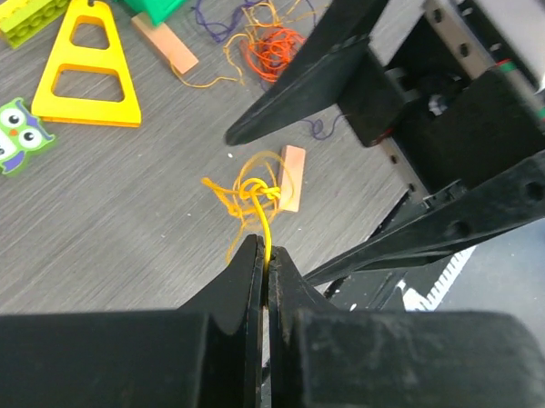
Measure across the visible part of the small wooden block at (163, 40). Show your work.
True size ≈ 7.5 cm
Endpoints: (140, 13), (189, 69)
Size in pixels = sqrt((189 - 140)^2 + (69 - 13)^2) = 74 px
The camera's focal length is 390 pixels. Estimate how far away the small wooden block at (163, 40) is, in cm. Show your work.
Distance = focal length * true size / size in pixels = 390 * 7.5 / 74 = 39.5 cm
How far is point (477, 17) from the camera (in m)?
0.16
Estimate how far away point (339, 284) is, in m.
0.47
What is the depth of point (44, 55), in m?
0.38
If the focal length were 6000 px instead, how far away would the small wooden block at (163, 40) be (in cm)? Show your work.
Distance = focal length * true size / size in pixels = 6000 * 7.5 / 74 = 608.1 cm
